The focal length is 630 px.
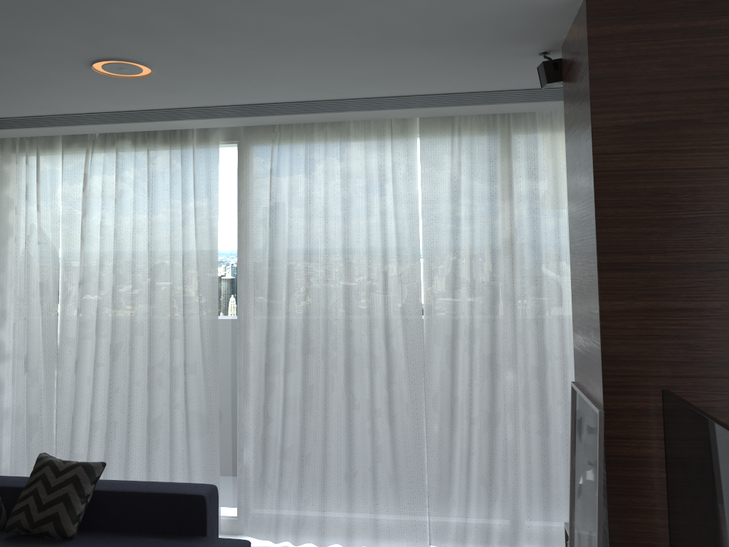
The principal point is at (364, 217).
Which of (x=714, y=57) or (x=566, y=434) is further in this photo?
(x=566, y=434)

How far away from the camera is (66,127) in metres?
3.89

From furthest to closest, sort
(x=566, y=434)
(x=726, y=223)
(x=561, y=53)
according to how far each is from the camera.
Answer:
1. (x=566, y=434)
2. (x=561, y=53)
3. (x=726, y=223)

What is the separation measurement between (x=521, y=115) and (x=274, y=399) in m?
2.28

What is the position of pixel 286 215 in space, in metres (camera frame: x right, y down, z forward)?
(-0.49, -0.01, 3.95)

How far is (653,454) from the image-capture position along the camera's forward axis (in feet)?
6.38

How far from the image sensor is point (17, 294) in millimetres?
4196

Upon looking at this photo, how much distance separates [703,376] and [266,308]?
2.56m

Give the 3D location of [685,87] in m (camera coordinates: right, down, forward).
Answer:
(1.03, -0.42, 2.01)

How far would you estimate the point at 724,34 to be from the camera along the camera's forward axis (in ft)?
6.58

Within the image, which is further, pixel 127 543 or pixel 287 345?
pixel 287 345

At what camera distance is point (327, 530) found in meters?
3.72

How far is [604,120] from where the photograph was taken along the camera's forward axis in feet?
6.70

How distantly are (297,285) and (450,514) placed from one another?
1.61m

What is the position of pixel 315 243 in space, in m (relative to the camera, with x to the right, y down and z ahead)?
(-0.30, 0.16, 3.88)

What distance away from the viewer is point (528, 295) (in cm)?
369

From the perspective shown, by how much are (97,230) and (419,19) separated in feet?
9.41

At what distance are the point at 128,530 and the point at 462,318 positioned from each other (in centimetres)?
214

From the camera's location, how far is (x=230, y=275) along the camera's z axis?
411 cm

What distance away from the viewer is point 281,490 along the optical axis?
378 centimetres

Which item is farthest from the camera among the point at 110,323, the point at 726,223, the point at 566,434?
the point at 110,323

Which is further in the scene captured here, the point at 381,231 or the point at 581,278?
the point at 381,231

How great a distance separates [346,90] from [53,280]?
8.02ft
